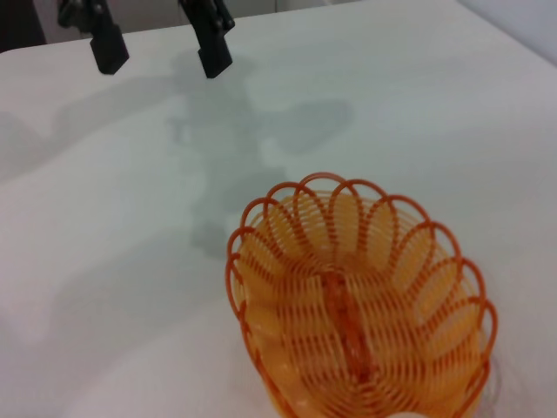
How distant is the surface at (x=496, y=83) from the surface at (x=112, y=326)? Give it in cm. 46.1
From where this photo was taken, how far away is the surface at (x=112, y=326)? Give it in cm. 33.5
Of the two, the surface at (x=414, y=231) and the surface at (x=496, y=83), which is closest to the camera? surface at (x=414, y=231)
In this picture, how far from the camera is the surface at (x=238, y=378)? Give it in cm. 30.8
